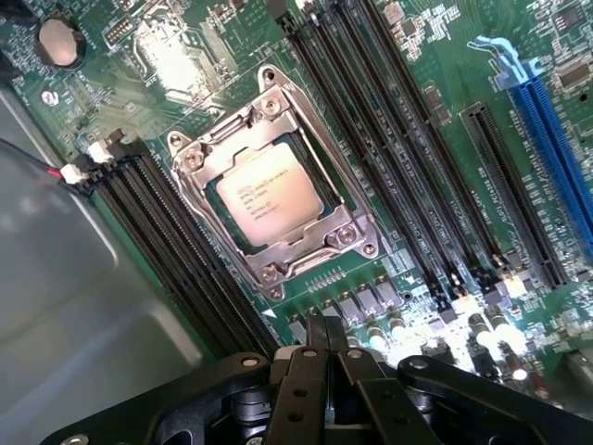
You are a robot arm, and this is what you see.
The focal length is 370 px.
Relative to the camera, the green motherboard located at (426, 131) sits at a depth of 6.2 inches.
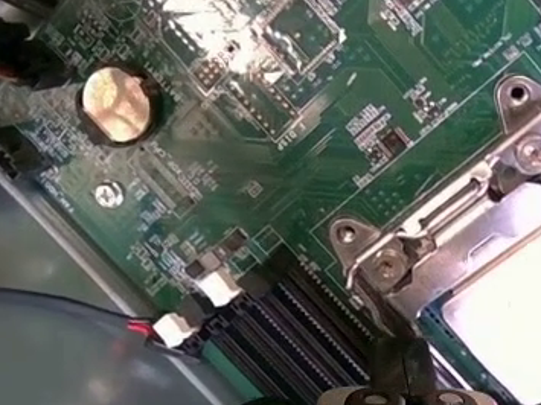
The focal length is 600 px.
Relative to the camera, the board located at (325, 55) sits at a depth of 5.8 inches.
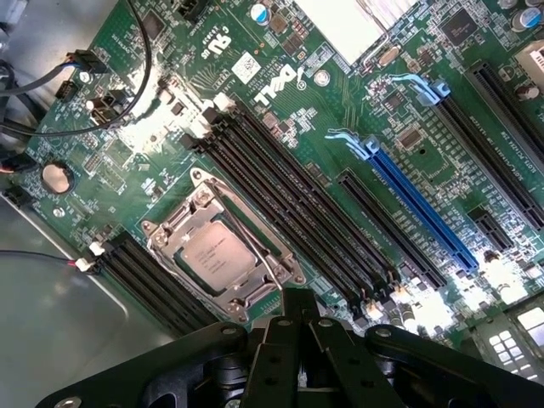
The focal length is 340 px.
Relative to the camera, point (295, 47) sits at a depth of 6.9 inches.
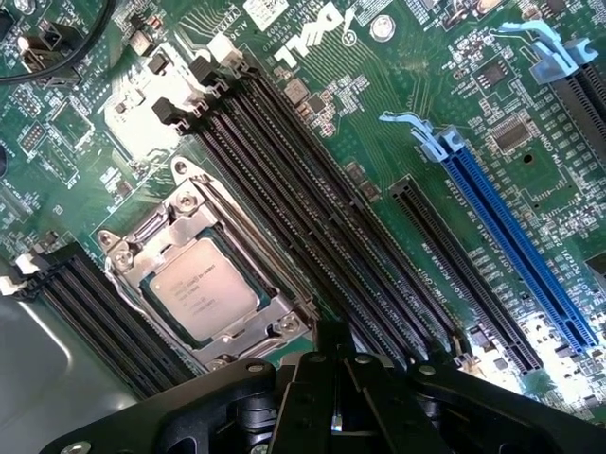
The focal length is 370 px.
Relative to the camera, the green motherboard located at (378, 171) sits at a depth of 5.6 inches.
